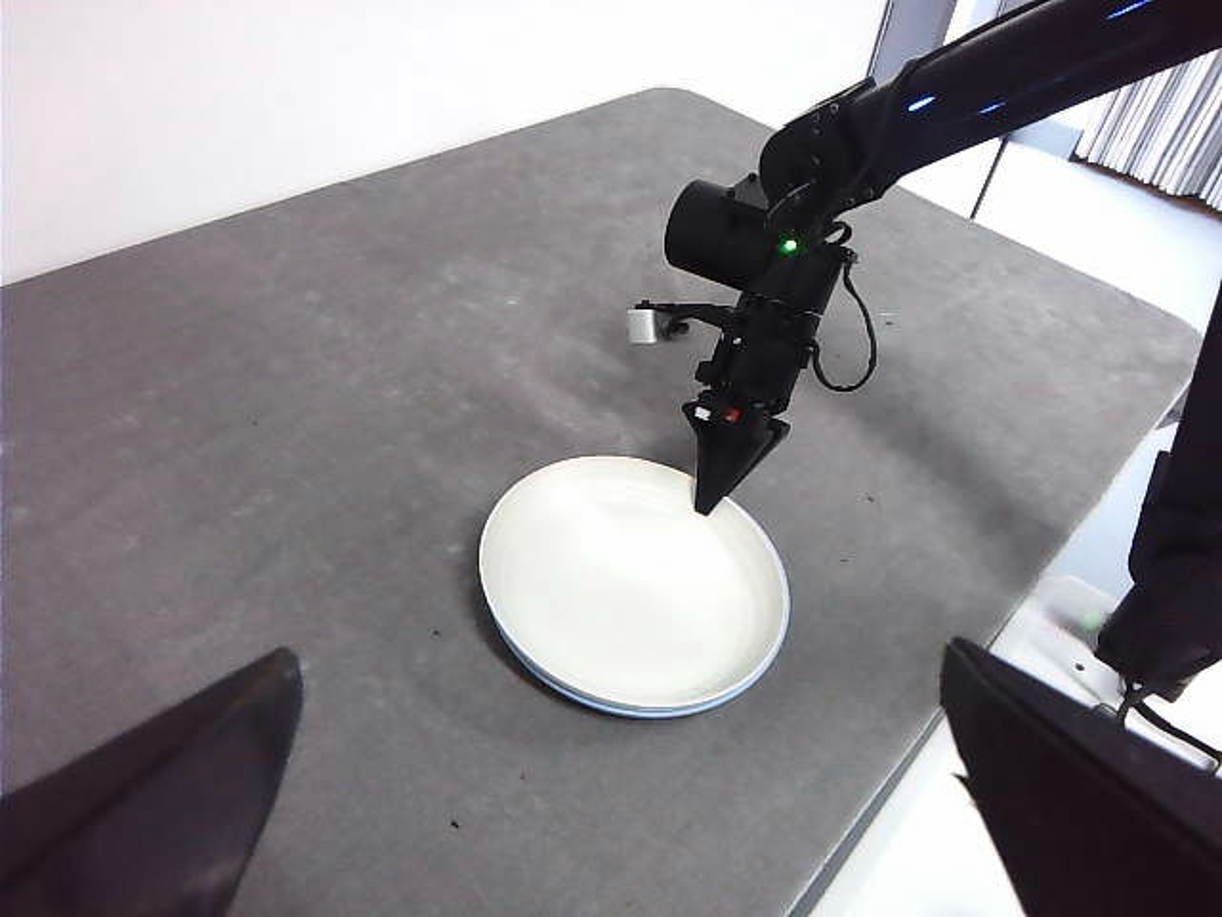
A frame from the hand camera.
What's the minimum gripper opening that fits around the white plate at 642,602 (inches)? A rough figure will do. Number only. 8
